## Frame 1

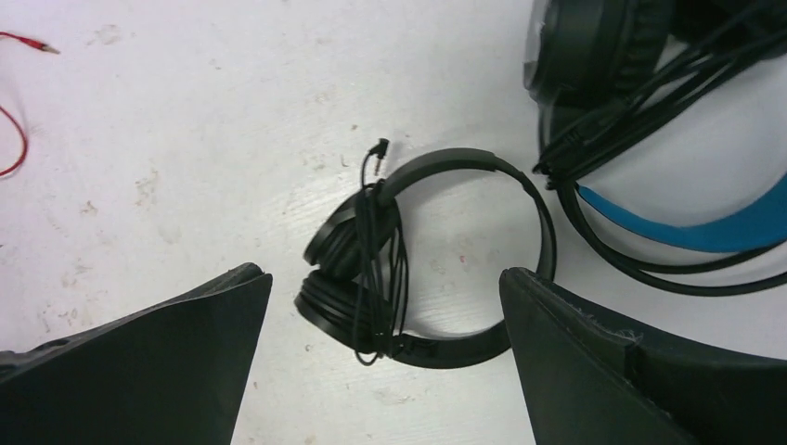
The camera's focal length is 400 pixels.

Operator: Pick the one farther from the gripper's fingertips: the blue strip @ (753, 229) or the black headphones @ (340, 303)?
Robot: blue strip
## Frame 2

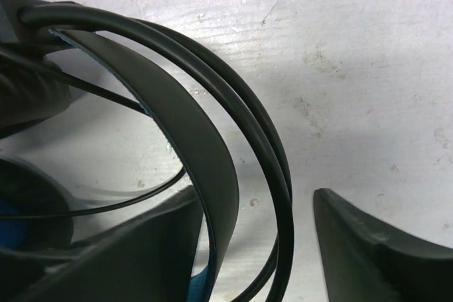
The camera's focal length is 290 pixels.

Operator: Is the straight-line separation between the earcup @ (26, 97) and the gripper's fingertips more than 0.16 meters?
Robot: no
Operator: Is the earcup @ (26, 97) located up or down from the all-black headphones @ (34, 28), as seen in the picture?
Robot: down
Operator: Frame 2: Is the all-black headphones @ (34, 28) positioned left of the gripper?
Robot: yes
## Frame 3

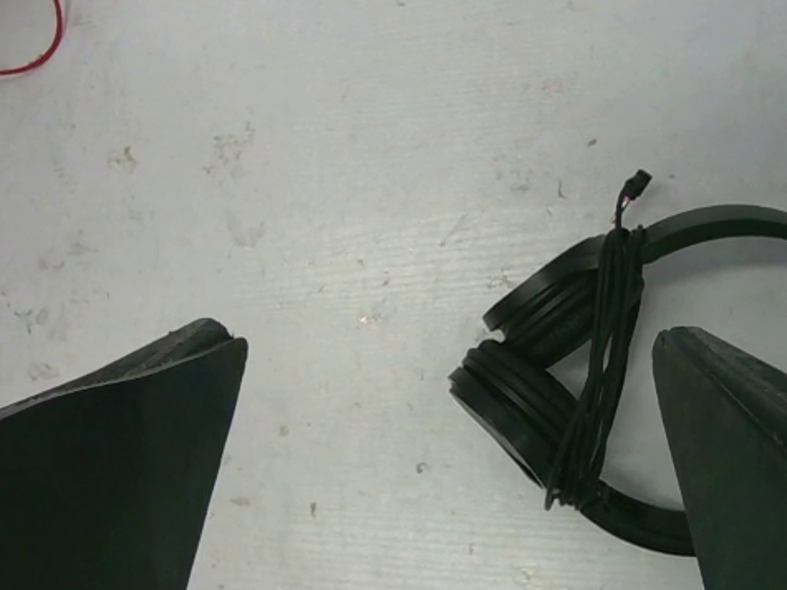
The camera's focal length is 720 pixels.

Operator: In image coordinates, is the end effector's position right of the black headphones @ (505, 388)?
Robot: no
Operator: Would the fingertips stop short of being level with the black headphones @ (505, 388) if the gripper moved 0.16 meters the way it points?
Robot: no
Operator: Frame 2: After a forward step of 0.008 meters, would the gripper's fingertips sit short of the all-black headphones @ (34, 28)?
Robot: yes
